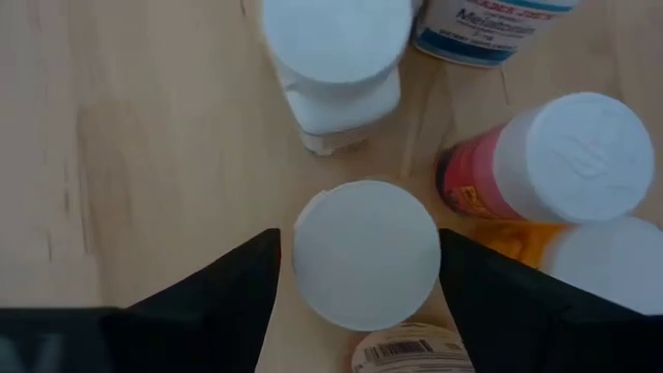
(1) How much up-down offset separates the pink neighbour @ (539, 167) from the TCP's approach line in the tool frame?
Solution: 3.0cm up.
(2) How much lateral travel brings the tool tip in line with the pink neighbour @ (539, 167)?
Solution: 4.7cm to the right.
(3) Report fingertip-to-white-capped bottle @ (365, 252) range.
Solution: 1.4cm.
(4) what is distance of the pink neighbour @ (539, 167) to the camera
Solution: 9.3cm.
